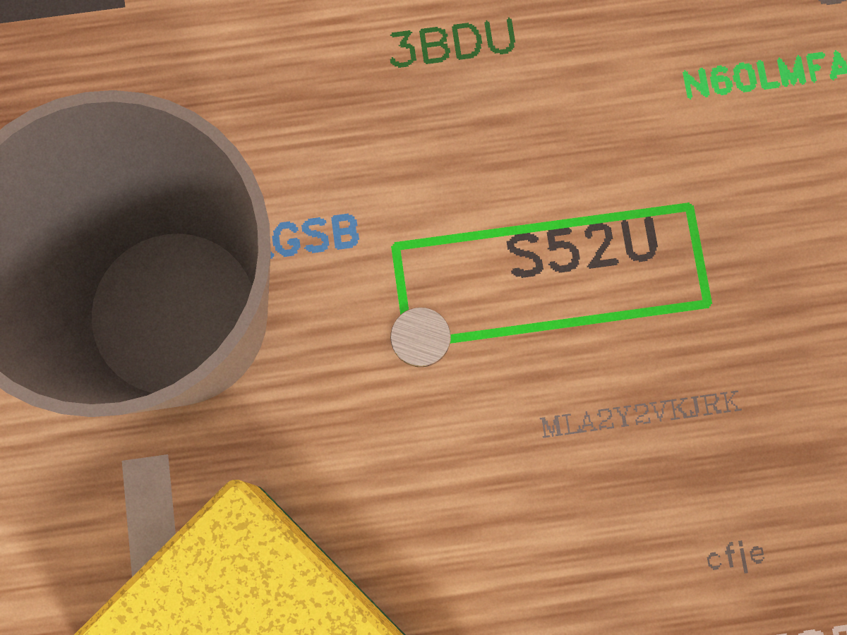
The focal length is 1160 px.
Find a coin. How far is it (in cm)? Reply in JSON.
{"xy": [420, 336], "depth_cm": 35.7}
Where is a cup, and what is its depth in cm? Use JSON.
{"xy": [127, 257], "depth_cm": 36.0}
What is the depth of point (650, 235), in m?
0.365
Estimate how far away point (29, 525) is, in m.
0.349
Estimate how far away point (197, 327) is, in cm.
35.6
